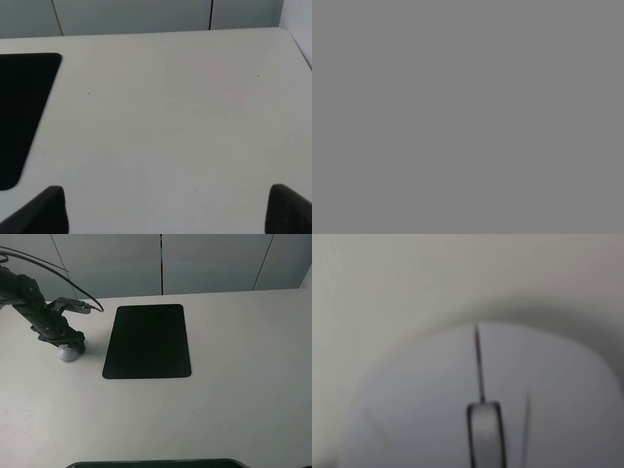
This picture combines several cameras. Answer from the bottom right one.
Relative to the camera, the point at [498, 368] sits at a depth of 10.1 centimetres.
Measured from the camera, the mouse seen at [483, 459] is 9.6 centimetres away.
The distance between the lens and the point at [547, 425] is 9.8 centimetres.
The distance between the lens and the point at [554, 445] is 9.7 centimetres.
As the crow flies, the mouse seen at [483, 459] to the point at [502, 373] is 1.7 centimetres.
